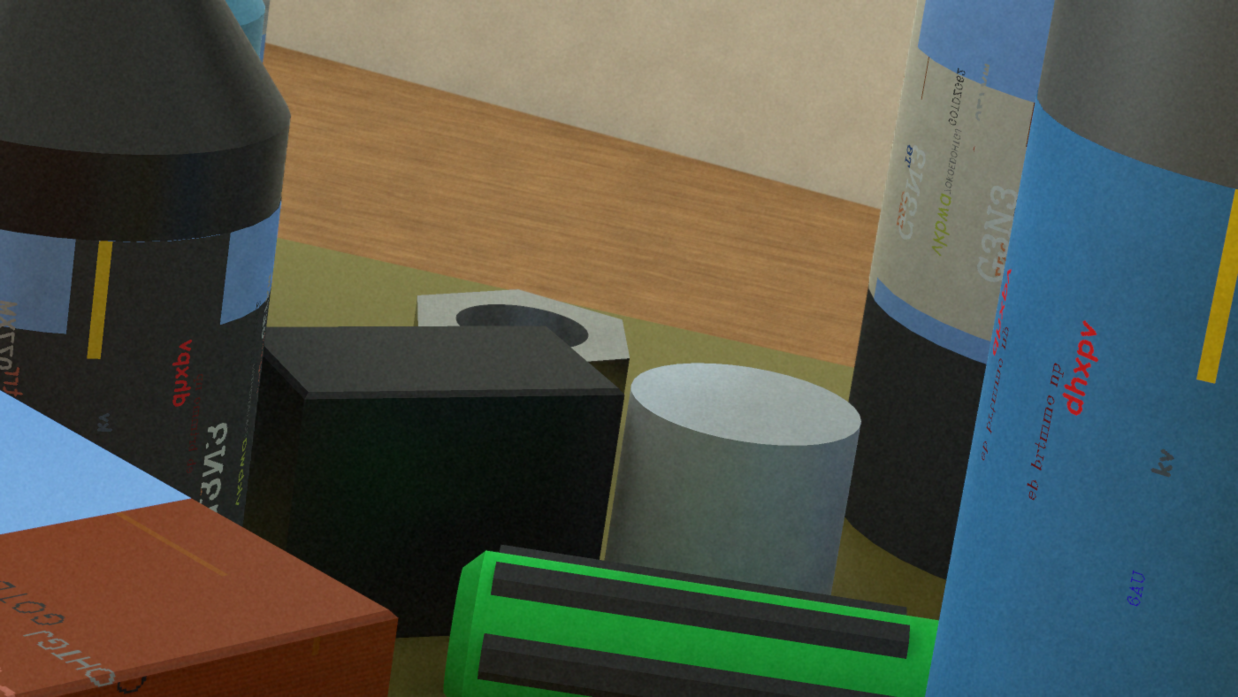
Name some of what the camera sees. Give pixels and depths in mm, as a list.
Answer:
- cylinder (734,476): 560 mm

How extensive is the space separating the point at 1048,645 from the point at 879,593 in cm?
16.2

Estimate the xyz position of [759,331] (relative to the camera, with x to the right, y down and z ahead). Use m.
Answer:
(0.142, -0.017, 3.671)

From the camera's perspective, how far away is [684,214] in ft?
13.248

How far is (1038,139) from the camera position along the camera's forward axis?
1.501 ft

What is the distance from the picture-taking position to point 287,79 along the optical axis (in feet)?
14.263

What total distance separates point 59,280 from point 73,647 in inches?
5.37

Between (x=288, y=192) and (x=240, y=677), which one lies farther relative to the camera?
(x=288, y=192)

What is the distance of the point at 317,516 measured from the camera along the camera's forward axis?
1.830ft

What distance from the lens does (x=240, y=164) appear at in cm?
50.7

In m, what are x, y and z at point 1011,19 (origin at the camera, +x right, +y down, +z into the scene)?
(0.065, -0.055, 0.605)

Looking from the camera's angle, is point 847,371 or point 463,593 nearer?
point 463,593

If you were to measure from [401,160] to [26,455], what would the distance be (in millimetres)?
3674

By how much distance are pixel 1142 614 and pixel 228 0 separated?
22.6cm

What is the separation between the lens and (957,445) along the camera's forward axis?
2.049 feet

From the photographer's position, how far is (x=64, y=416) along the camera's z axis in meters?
0.505

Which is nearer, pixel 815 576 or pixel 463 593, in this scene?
pixel 463 593

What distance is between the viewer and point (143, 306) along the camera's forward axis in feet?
1.651
